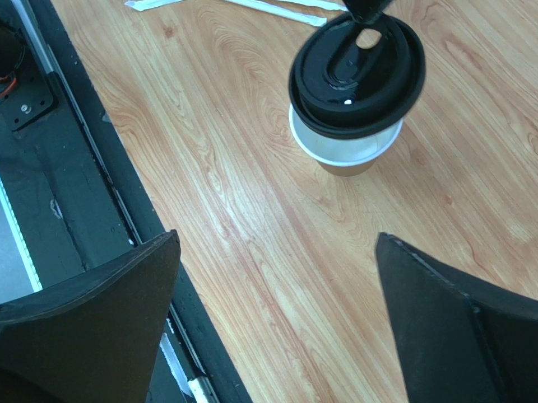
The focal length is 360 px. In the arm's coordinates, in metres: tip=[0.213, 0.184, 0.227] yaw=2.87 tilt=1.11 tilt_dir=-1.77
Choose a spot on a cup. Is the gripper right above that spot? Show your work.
Cup: pixel (346, 157)
Where the gripper would land: (313, 264)
Error right in the image ≈ 0.034 m
Error up in the image ≈ 0.076 m
Image right, in the arm's axes = (cos(yaw), sin(yaw)) = (cos(2.87), sin(2.87)) = (-0.963, 0.268)
Image up, in the arm's axes = (-sin(yaw), cos(yaw)) = (-0.268, -0.963)
Move = error right · image right + error up · image up = 0.034 · (-0.963, 0.268) + 0.076 · (-0.268, -0.963) = (-0.053, -0.064) m
Target = tip + move = (0.213, 0.184) + (-0.053, -0.064) = (0.160, 0.120) m
Length of the move = √((-0.053)² + (-0.064)²) = 0.083 m
Lined up (within 0.02 m)? 0.083 ≥ 0.02, so no
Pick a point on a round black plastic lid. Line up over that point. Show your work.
Round black plastic lid: pixel (356, 84)
Where the gripper would land: (313, 264)
Error right in the image ≈ 0.040 m
Error up in the image ≈ 0.102 m
Image right, in the arm's axes = (cos(yaw), sin(yaw)) = (cos(2.87), sin(2.87)) = (-0.963, 0.268)
Image up, in the arm's axes = (-sin(yaw), cos(yaw)) = (-0.268, -0.963)
Move = error right · image right + error up · image up = 0.040 · (-0.963, 0.268) + 0.102 · (-0.268, -0.963) = (-0.066, -0.088) m
Target = tip + move = (0.213, 0.184) + (-0.066, -0.088) = (0.147, 0.096) m
Length of the move = √((-0.066)² + (-0.088)²) = 0.110 m
Lined up before the move (within 0.02 m)? 0.110 ≥ 0.02, so no
